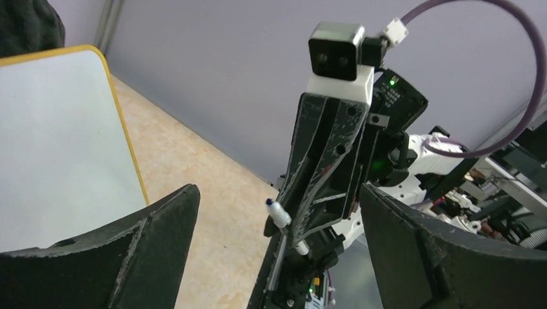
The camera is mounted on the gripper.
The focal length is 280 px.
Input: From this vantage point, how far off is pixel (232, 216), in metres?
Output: 0.639 metres
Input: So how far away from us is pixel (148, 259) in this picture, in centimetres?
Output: 9.1 centimetres
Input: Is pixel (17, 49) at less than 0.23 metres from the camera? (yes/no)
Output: no
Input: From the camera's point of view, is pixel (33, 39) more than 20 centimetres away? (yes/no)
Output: yes
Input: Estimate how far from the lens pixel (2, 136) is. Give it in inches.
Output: 9.9 inches
